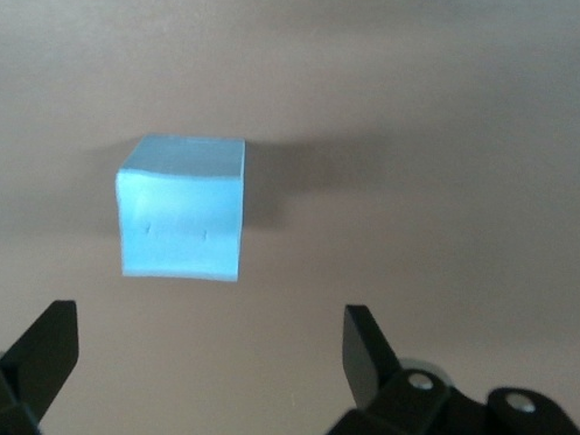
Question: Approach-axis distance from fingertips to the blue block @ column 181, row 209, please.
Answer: Estimated 5.8 centimeters.

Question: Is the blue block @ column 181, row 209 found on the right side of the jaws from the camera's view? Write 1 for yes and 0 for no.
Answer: 0

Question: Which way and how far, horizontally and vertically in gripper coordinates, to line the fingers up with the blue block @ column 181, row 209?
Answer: Move 1.8 centimeters to the left and 3.4 centimeters up.

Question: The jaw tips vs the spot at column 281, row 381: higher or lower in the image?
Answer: In the image, the jaw tips appear higher than the spot at column 281, row 381.

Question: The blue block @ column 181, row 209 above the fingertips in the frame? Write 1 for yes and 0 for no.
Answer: 1.

